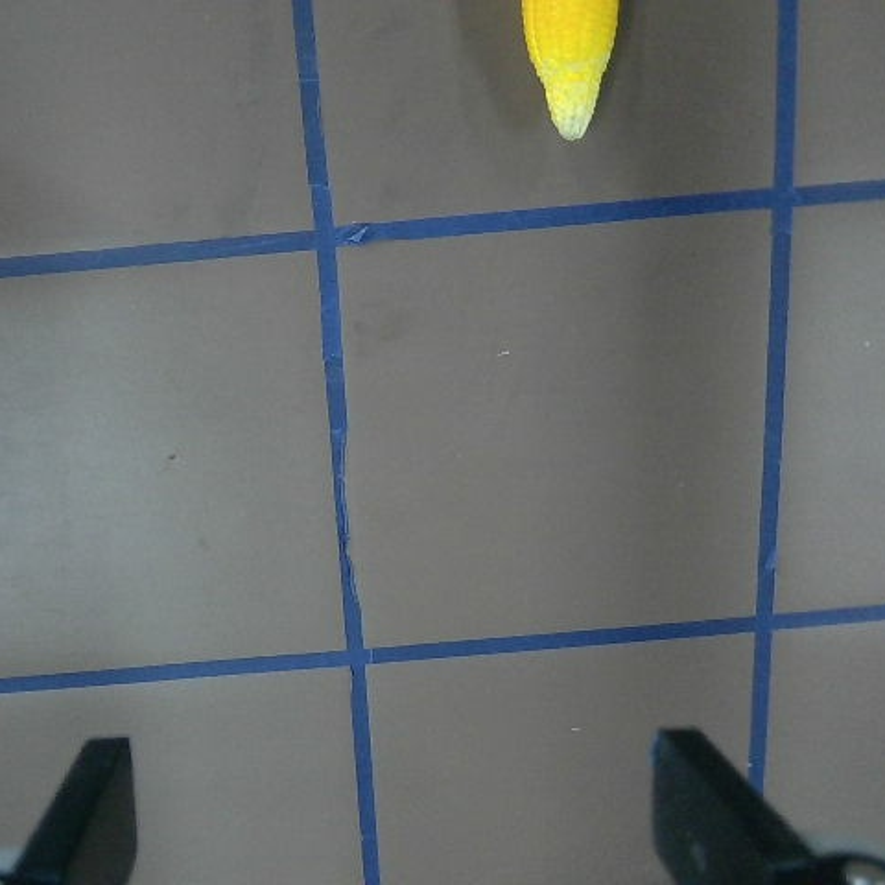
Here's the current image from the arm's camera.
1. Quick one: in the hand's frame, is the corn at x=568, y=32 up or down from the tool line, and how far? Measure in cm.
up by 21.8 centimeters
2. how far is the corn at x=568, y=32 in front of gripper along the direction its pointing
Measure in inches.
9.6 inches
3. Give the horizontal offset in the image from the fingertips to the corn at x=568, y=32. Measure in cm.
right by 9.5 centimeters
